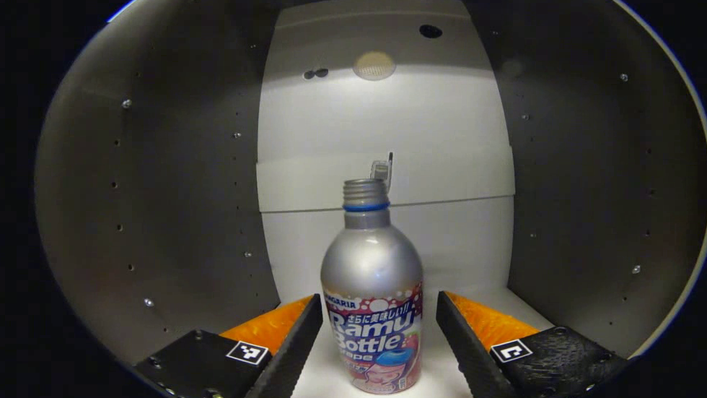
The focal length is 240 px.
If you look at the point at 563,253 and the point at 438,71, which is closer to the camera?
the point at 563,253

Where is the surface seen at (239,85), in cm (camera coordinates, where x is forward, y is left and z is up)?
(23.0, 14.7, 15.6)

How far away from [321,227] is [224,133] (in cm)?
16.8

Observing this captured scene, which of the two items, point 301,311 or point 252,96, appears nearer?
point 301,311

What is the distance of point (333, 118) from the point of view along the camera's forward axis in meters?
0.27

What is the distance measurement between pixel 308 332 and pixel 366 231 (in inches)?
3.03

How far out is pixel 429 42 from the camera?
250 millimetres

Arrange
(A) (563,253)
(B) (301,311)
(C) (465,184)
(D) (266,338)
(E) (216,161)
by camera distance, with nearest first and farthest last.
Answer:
(D) (266,338), (B) (301,311), (A) (563,253), (E) (216,161), (C) (465,184)

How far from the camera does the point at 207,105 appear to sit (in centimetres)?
17.9

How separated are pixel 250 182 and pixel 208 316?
0.18 m

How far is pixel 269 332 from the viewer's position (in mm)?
92

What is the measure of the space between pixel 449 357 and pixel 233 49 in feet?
1.44

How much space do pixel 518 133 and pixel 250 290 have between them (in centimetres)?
38.2

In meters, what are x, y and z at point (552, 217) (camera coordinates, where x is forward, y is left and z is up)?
(0.163, -0.193, -0.022)

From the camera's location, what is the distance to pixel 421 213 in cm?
25.9

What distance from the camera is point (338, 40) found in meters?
0.27

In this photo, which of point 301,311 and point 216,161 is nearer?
point 301,311

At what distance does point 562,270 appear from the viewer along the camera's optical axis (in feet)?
0.47

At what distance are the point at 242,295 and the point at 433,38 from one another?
18.14 inches

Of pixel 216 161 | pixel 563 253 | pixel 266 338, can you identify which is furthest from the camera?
pixel 216 161

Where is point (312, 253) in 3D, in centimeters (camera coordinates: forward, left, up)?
(28.0, 5.3, -7.7)

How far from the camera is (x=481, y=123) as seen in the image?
0.805ft

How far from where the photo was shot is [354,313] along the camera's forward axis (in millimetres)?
100
